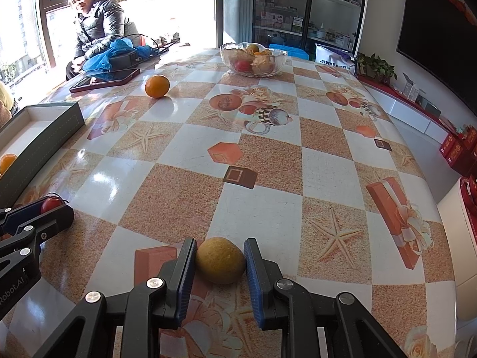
1. Scrolling through this picture from its lower end, which of the yellow round fruit at pixel (x=158, y=85) or the yellow-green fruit at pixel (x=221, y=263) do you come across first?
the yellow-green fruit
2. With only rightward moves allowed in the camera's view, which of the yellow round fruit at pixel (x=158, y=85) or the red fruit at pixel (x=50, y=203) should be moved to close the gap between them?
the red fruit
3. Reading the image from its left edge, does the red fruit at pixel (x=50, y=203) come later than the yellow-green fruit at pixel (x=221, y=263)?
no
